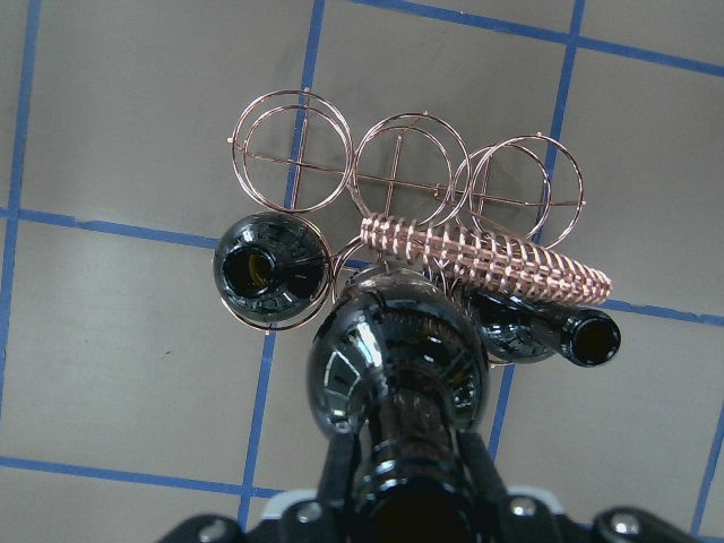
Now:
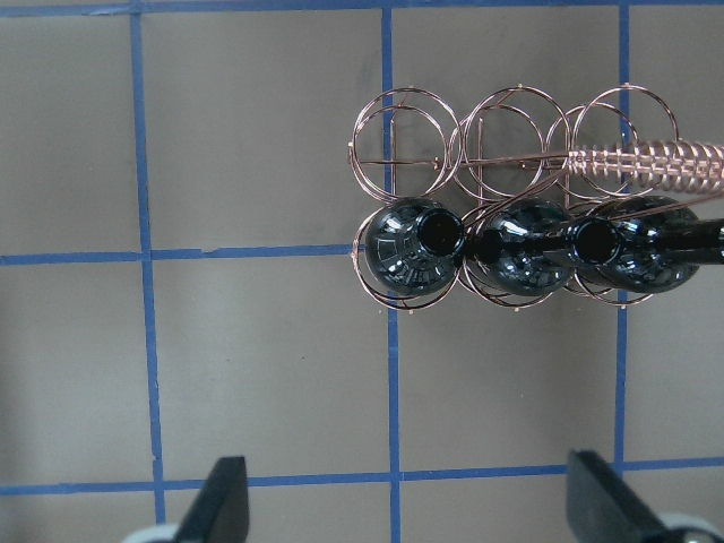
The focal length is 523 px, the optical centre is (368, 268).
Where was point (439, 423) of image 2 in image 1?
[302, 444]
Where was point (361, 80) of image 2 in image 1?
[280, 69]
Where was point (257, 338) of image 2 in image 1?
[121, 324]
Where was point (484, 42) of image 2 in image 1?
[419, 55]
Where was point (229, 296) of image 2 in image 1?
[97, 274]
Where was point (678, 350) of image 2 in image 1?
[559, 410]
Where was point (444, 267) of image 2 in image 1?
[291, 297]
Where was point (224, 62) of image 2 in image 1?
[132, 19]
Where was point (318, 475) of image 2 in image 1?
[165, 476]
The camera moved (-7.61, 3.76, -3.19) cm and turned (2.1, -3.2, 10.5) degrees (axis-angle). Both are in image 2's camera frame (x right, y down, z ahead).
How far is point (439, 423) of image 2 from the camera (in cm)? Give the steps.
Match in image 1: (302, 444)
Lens distortion: small
Corrected for the turn = (302, 444) rotated by (-2.1, 3.2, -10.5) degrees = (366, 471)
Disparity in x = 366 − 439 = -73 px
Pixels from centre = 366 − 368 = -2 px
Depth = (focal length × move right − pixels from centre × move ahead) / disparity = (523 × (-7.61) − (-2) × (-3.19)) / (-73) = (-3980.03 − 6.38) / (-73) = -3986.41 / (-73) = 54.6 cm
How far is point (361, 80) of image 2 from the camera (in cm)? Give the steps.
Match in image 1: (280, 69)
Lens distortion: small
Corrected for the turn = (280, 69) rotated by (-2.1, 3.2, -10.5) degrees = (278, 109)
Disparity in x = 278 − 361 = -83 px
Pixels from centre = 278 − 368 = -90 px
Depth = (focal length × move right − pixels from centre × move ahead) / disparity = (523 × (-7.61) − (-90) × (-3.19)) / (-83) = (-3980.03 − 287.1) / (-83) = -4267.13 / (-83) = 51.4 cm
